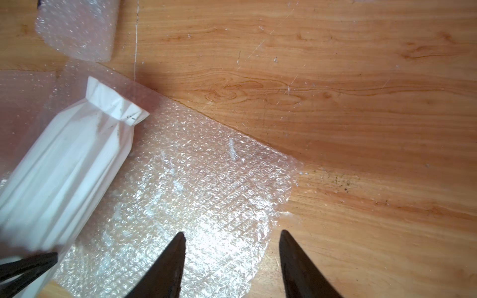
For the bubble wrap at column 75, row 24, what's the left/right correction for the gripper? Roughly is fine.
left: 22 centimeters
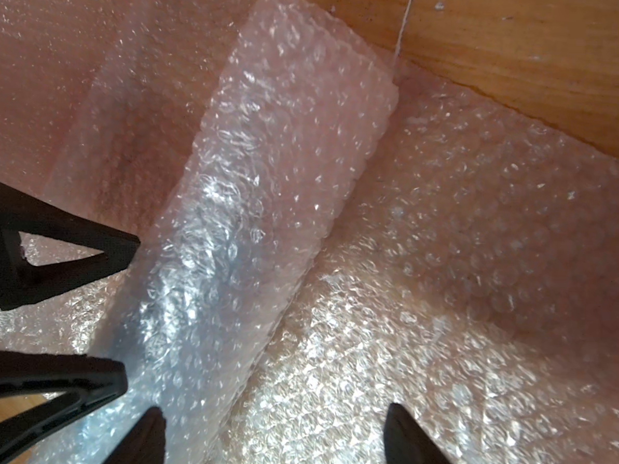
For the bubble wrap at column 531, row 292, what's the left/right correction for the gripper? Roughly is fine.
right: 11 centimeters
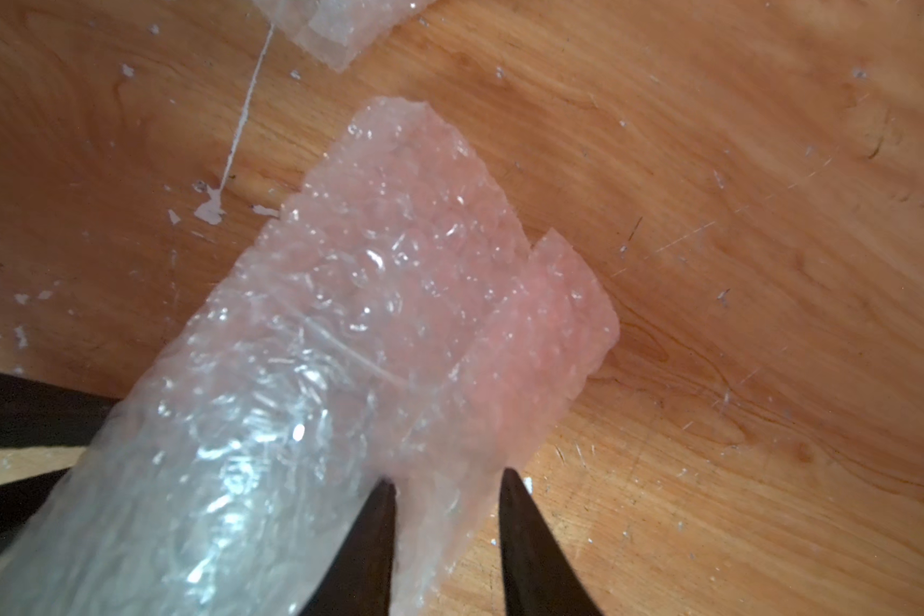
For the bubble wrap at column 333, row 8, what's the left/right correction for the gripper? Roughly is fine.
left: 5 centimeters
